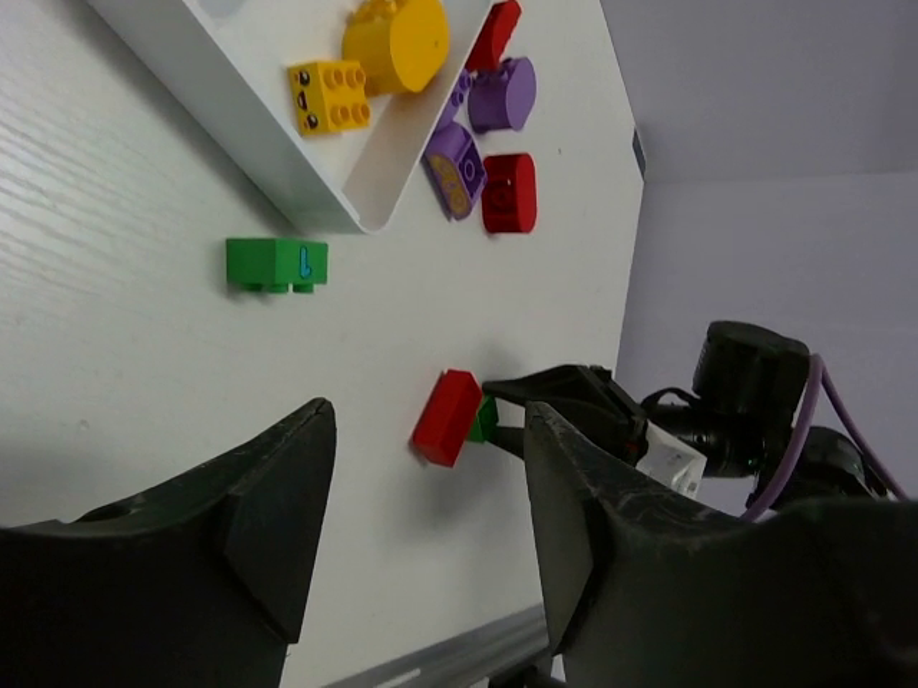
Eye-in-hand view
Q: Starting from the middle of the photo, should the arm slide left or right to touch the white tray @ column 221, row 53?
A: left
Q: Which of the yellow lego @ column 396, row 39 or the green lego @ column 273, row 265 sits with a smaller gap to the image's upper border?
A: the yellow lego
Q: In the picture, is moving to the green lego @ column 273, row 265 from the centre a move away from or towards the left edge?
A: towards
